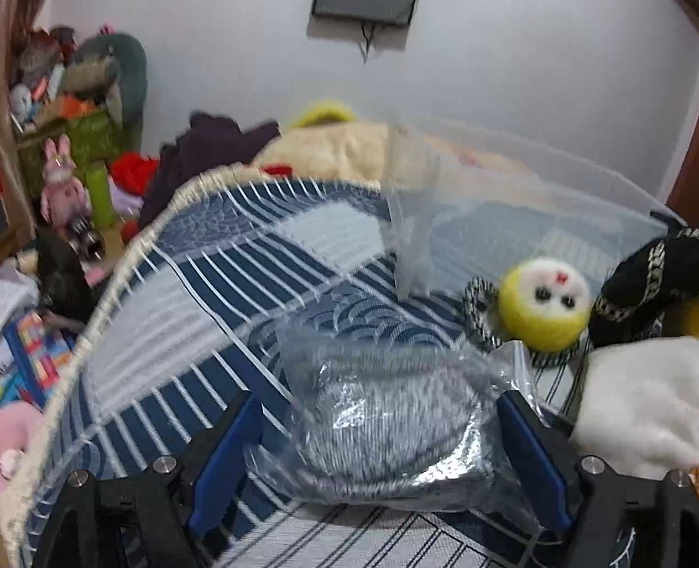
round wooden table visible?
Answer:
no
